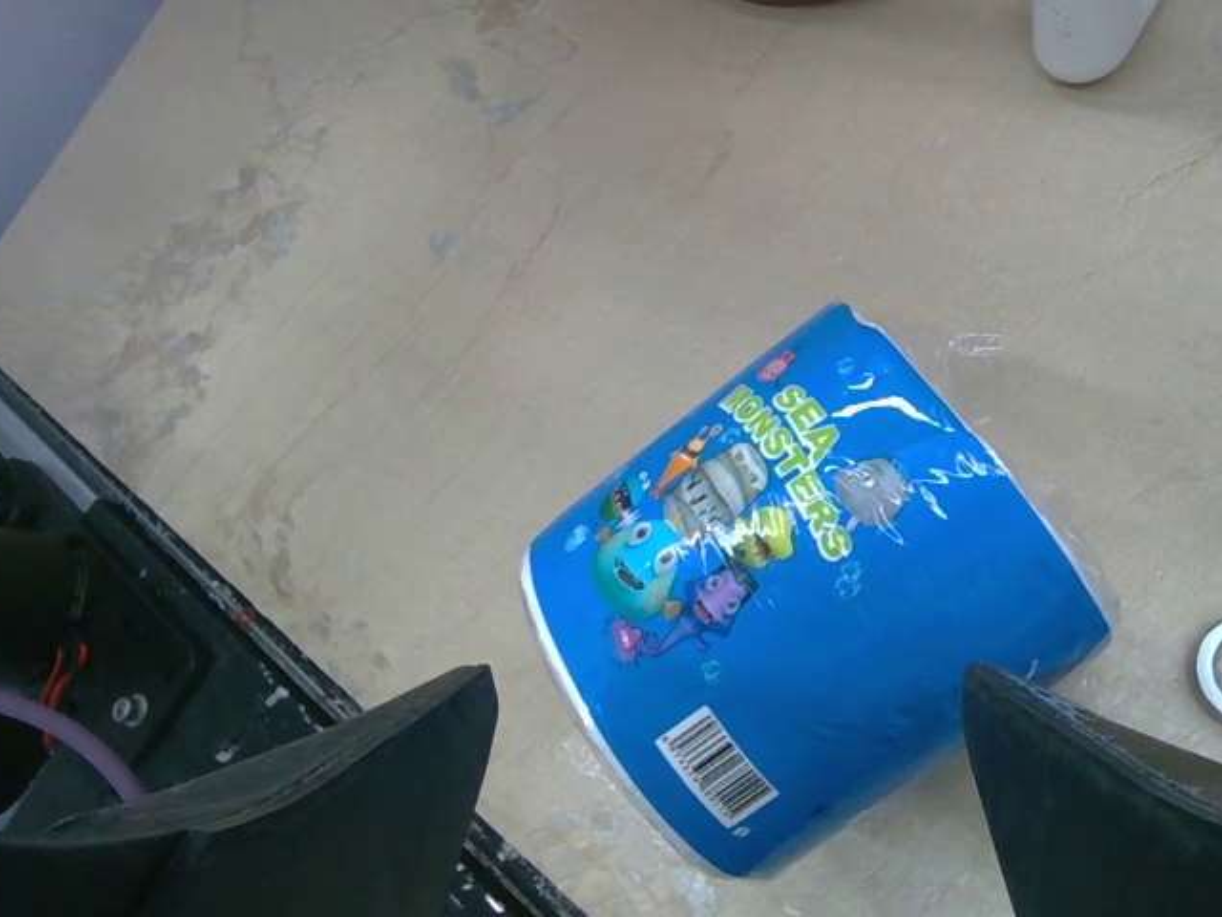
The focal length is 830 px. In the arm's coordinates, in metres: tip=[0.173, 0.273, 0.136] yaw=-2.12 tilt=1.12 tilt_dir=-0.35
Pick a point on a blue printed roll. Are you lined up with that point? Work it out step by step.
Blue printed roll: at (812, 554)
Going straight down, the gripper lands at: (763, 684)
Gap right in the picture ≈ 0.013 m
Gap up in the picture ≈ 0.024 m
Picture right, in the arm's axes = (cos(yaw), sin(yaw)) = (cos(-2.12), sin(-2.12)) = (-0.522, -0.853)
Picture up, in the arm's axes = (-sin(yaw), cos(yaw)) = (0.853, -0.522)
Move = gap right × picture right + gap up × picture up = 0.013 × (-0.522, -0.853) + 0.024 × (0.853, -0.522) = (0.014, -0.024) m
New position = tip + move = (0.173, 0.273) + (0.014, -0.024) = (0.187, 0.249) m
Distance to move = √(0.014² + (-0.024)²) = 0.028 m
Lined up (within 0.02 m)? 0.028 ≥ 0.02, so no
